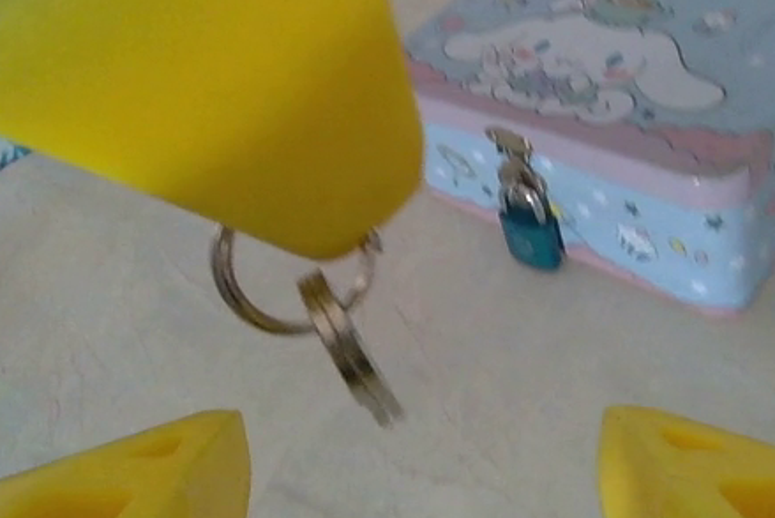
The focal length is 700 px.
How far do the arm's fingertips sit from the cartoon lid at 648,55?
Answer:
~20.4 centimetres.
